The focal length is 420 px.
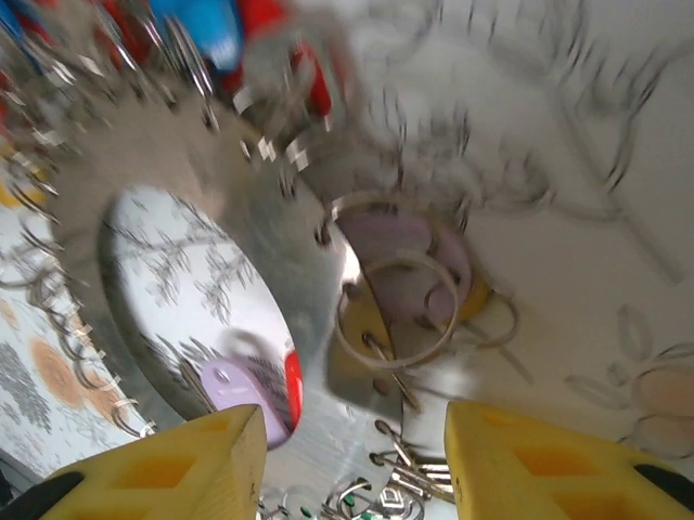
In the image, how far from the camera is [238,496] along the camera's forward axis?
72mm

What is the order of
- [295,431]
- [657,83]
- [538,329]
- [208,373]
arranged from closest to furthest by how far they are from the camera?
1. [657,83]
2. [538,329]
3. [295,431]
4. [208,373]

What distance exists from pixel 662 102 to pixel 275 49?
0.071 meters

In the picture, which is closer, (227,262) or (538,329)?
(538,329)

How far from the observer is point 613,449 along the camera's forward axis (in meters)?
0.067

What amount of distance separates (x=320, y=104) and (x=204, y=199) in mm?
41

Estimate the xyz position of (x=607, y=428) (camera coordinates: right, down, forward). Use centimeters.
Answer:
(5.1, 3.3, 8.3)

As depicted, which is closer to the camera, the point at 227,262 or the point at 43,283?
the point at 227,262

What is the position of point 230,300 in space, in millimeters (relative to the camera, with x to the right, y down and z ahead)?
(-35, 12, 125)

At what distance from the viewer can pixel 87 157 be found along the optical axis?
130 mm

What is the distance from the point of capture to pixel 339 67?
0.084 m

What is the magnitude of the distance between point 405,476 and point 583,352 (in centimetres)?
6.1

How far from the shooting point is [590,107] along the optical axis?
0.066 metres

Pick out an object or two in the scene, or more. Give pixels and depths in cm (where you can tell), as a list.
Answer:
- purple key [388, 235]: 9.2 cm
- keyring [233, 179]

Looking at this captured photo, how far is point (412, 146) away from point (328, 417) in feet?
0.224

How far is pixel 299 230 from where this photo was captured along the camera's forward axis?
0.094 metres

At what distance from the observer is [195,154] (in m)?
0.105

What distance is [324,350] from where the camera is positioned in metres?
0.099
